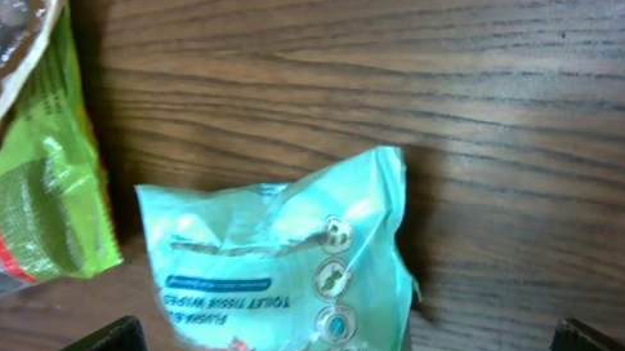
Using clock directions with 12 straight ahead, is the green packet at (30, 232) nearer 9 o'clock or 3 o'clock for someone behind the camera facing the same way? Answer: 9 o'clock.
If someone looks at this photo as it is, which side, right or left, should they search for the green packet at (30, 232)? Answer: Left.
